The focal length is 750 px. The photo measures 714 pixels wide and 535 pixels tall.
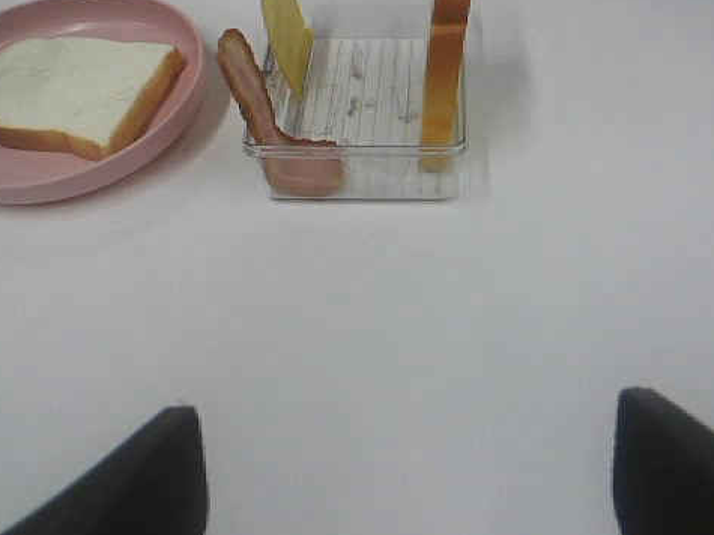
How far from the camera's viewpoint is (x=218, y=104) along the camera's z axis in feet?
1.771

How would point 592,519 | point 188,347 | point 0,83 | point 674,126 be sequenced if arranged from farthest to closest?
point 0,83, point 674,126, point 188,347, point 592,519

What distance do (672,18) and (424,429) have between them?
15.48 inches

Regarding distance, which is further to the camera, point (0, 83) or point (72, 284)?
point (0, 83)

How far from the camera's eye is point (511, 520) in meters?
0.339

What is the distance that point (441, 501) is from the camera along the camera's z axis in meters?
0.348

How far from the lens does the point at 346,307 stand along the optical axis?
42.0 cm

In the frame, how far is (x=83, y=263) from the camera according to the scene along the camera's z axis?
0.455m

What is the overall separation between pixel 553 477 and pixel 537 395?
1.67 inches

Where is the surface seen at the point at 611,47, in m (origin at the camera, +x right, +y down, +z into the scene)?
(0.189, -0.164, 0.549)

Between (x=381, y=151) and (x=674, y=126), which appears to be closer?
(x=381, y=151)

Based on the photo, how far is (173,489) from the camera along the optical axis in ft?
0.346

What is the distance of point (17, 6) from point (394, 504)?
46.3 cm

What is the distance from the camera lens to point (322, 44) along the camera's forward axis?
0.575m

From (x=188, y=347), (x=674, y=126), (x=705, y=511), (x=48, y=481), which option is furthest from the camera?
(x=674, y=126)

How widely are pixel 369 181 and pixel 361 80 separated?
12.2 centimetres

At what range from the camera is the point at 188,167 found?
19.70 inches

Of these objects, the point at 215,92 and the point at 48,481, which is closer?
the point at 48,481

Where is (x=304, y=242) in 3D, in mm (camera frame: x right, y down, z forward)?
(-31, -15, 452)

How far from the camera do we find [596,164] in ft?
1.558

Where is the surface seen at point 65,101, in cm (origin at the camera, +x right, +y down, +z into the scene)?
(-19.2, -11.0, 51.0)

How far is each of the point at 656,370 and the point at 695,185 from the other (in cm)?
14.1

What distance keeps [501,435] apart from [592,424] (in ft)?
0.148
